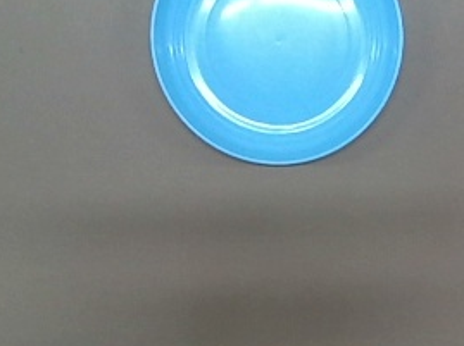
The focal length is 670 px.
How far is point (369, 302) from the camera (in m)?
0.59
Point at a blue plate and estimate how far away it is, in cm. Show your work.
Position in the image: (275, 18)
Opposite edges: (152, 37), (402, 37)
Apparent span = 402 - 152 = 250 px
Physical span ≈ 19.6 cm
Distance = focal length × physical span / apparent span = 670 × 19.6 / 250 = 52.5 cm
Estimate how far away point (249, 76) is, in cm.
54.3
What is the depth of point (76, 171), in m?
0.56
